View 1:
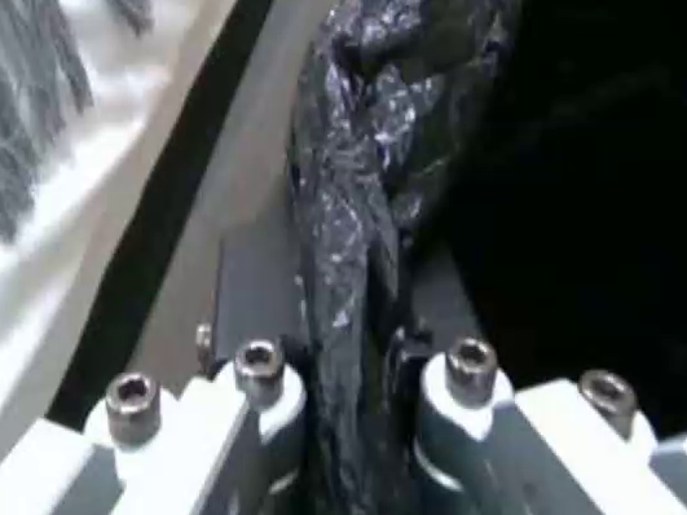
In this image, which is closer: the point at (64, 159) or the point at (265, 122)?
the point at (64, 159)
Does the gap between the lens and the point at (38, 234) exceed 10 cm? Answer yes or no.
yes
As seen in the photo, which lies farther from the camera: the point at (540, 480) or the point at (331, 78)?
the point at (331, 78)
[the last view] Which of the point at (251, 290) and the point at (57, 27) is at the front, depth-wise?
the point at (251, 290)
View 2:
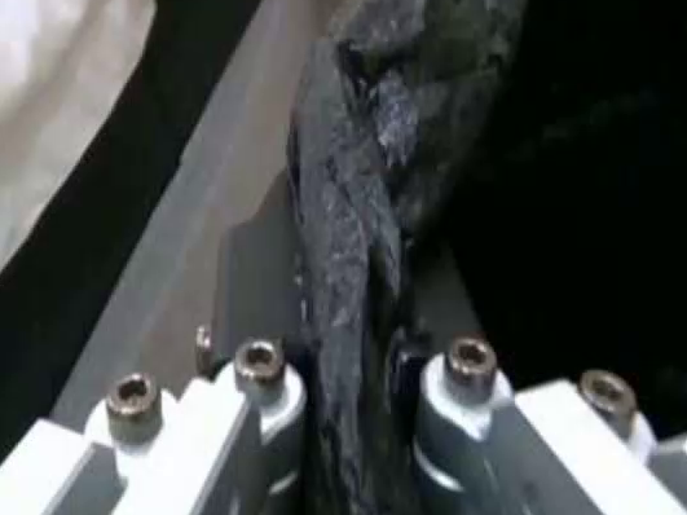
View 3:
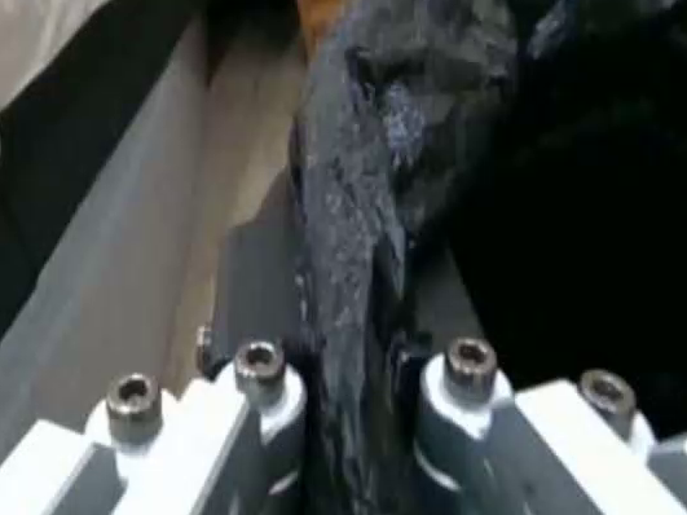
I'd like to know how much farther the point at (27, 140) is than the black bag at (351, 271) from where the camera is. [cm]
41.3 cm
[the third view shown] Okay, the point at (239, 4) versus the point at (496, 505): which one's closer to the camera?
the point at (496, 505)
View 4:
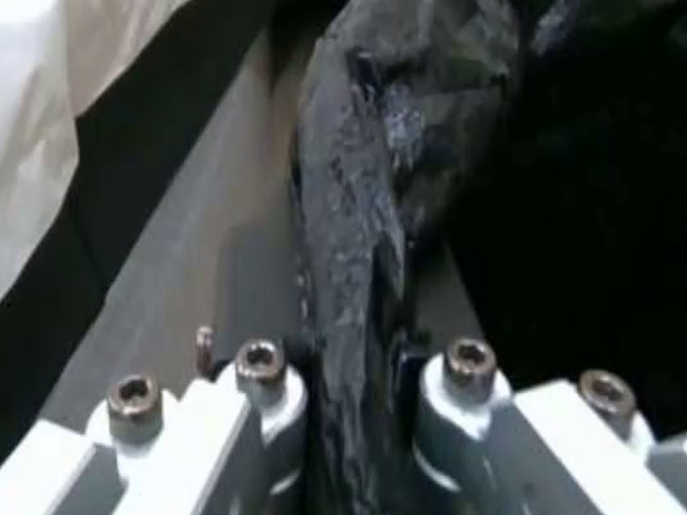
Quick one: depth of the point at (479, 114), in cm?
12.2 cm
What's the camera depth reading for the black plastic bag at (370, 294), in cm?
9.9 cm
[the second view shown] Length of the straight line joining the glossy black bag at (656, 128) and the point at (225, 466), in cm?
14.1 cm
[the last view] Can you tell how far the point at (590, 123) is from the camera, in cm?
16.5 cm
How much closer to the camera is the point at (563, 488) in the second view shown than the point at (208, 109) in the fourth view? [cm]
59.5 cm
